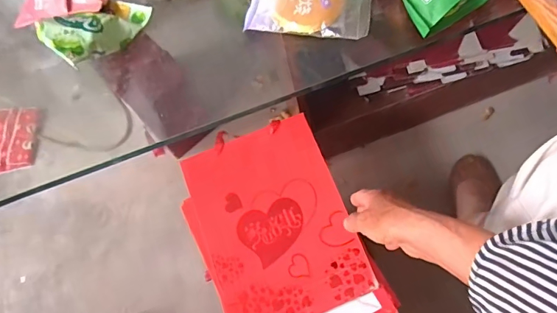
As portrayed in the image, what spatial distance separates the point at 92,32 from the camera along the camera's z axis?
1.456 feet

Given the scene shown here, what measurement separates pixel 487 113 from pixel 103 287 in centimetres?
85.7

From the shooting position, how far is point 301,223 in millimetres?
573

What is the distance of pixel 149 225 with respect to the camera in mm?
903

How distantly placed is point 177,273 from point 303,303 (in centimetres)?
39.2

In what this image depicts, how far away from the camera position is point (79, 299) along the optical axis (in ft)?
2.82

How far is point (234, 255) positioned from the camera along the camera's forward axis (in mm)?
567

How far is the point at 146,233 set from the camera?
89.8cm

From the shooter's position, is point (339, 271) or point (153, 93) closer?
point (339, 271)

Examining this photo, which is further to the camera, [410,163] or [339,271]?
[410,163]

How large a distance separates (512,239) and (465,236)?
36 millimetres

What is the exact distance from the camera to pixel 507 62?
0.79 m

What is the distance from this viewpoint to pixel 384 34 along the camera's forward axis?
0.48 m

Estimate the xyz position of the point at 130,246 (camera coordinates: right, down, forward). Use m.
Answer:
(-0.294, 0.180, 0.892)

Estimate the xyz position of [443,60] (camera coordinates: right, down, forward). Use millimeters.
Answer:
(315, -182, 804)

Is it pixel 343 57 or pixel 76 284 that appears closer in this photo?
pixel 343 57

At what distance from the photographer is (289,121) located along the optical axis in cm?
62.0

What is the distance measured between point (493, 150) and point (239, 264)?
678 mm

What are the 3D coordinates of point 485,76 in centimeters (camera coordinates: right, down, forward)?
(40.3, -15.5, 81.6)

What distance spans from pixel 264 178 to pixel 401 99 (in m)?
0.36

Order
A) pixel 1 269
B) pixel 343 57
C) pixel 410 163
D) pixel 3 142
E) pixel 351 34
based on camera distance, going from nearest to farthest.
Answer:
1. pixel 351 34
2. pixel 343 57
3. pixel 410 163
4. pixel 1 269
5. pixel 3 142

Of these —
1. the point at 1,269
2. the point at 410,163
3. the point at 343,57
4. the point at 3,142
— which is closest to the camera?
the point at 343,57

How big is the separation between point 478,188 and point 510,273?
0.52 m
